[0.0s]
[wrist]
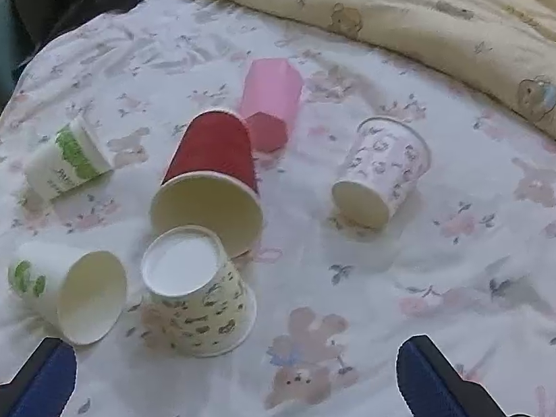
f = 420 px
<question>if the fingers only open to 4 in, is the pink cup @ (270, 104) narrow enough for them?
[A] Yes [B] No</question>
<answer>A</answer>
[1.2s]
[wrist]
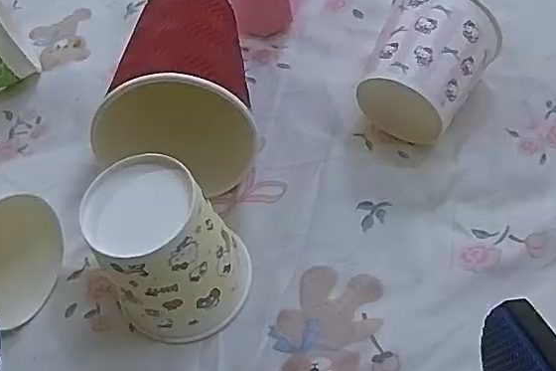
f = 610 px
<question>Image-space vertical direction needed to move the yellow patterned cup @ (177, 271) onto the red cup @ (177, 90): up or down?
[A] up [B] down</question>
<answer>A</answer>
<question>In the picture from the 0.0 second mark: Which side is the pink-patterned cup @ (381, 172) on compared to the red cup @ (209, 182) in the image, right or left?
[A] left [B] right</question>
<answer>B</answer>
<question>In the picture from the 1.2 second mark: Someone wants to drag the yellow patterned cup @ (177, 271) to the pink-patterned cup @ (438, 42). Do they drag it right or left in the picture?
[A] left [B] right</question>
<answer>B</answer>
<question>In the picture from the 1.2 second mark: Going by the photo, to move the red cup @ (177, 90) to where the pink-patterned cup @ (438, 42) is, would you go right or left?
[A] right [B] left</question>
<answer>A</answer>
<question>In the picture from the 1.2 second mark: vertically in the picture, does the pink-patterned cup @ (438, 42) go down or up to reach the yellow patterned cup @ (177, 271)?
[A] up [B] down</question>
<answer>B</answer>
